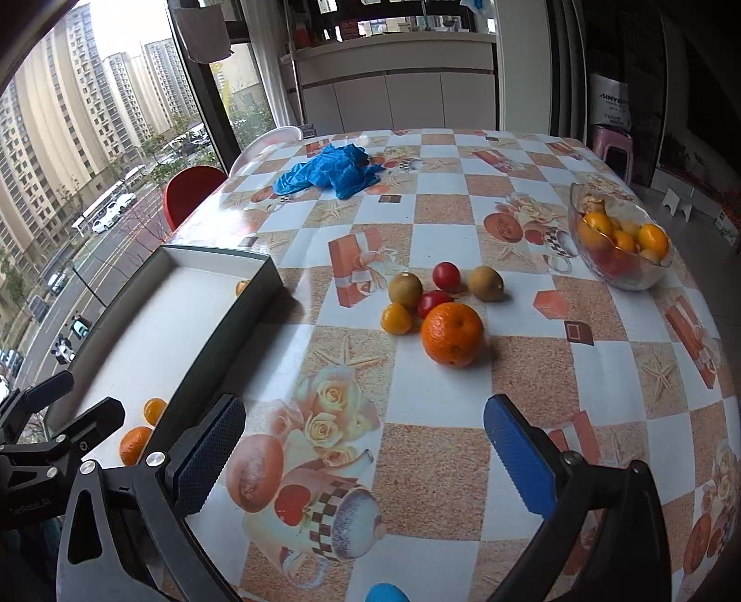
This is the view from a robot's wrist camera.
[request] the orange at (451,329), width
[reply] My estimate is 37 millimetres.
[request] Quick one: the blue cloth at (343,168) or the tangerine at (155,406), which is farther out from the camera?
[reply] The blue cloth is the more distant one.
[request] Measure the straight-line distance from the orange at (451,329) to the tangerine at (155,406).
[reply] Around 218 millimetres.
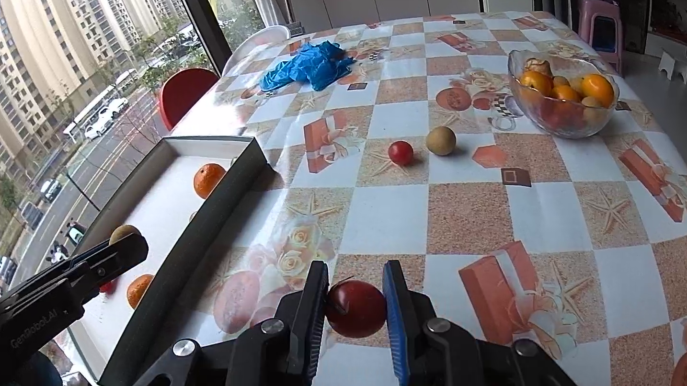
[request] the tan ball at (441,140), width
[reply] My estimate is 25 millimetres.
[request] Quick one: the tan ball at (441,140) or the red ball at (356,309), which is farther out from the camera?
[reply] The tan ball is the more distant one.
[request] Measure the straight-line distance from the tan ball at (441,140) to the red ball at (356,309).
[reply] Around 180 millimetres.
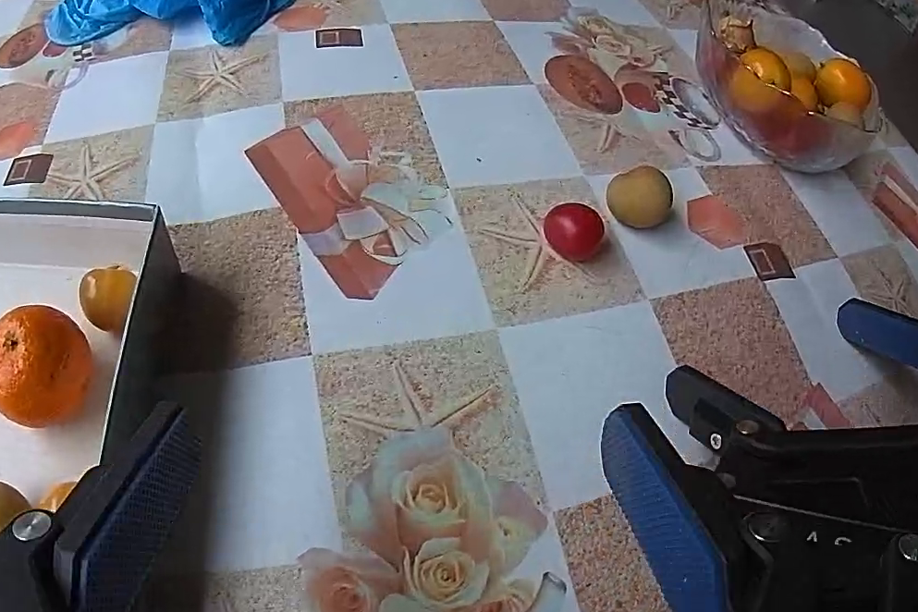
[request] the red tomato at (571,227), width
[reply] My estimate is 23 millimetres.
